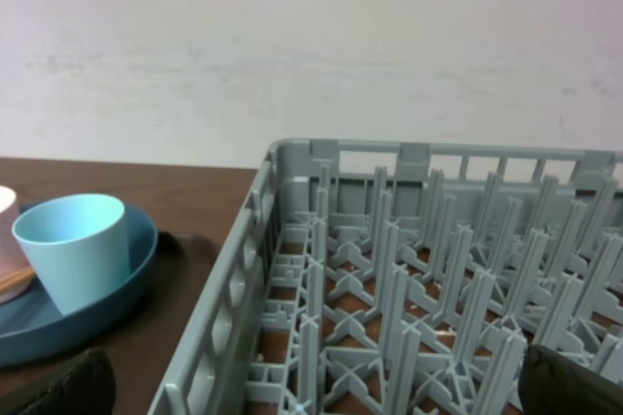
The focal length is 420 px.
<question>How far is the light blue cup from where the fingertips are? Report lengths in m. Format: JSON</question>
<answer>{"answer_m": 0.249}</answer>
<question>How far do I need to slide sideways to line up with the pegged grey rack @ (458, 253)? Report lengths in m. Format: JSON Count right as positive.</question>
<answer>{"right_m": 0.116}</answer>
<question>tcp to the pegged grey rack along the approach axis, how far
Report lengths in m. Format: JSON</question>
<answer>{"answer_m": 0.218}</answer>
